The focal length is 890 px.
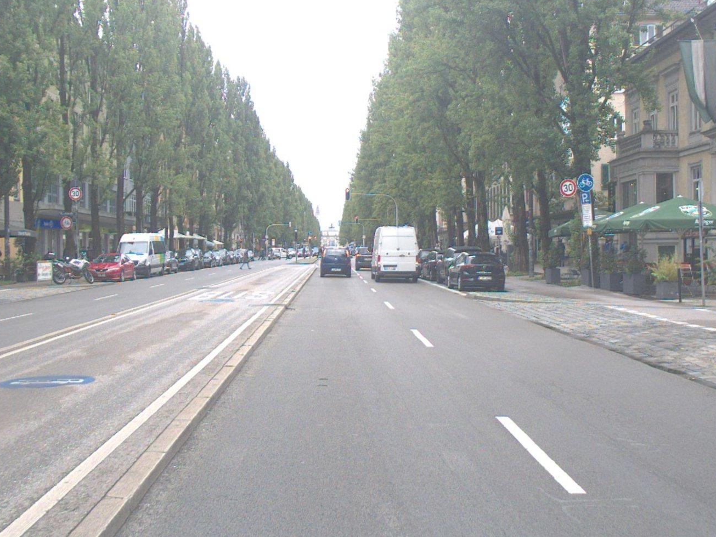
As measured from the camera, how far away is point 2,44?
4177 cm

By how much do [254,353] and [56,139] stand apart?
105 ft

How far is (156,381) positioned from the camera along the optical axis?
963 centimetres

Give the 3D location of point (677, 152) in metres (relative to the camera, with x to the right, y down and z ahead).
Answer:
(15.04, -5.23, 41.68)

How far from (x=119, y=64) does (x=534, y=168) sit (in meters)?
36.4

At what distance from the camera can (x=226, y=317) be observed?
18.2 meters

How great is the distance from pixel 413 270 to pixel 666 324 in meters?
24.2

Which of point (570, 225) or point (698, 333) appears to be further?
point (570, 225)

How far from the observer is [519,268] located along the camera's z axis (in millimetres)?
47739

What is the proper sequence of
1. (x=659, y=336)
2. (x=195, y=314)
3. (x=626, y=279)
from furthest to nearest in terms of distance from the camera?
(x=626, y=279) → (x=195, y=314) → (x=659, y=336)

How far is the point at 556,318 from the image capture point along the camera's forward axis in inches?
761

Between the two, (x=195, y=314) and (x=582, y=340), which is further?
(x=195, y=314)

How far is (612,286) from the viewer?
98.7 feet

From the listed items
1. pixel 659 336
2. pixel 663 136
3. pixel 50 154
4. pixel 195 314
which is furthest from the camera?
pixel 663 136

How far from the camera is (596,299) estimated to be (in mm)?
24306

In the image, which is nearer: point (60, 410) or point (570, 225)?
point (60, 410)

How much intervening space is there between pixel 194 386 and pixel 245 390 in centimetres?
69

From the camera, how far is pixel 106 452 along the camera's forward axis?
6.17m

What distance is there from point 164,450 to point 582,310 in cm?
1596

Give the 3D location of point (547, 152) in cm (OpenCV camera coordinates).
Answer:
(741, -432, 3459)

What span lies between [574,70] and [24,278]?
1112 inches

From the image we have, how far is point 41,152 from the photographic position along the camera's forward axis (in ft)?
132

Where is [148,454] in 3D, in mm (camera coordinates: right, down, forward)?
(-1447, 1224, 6140)
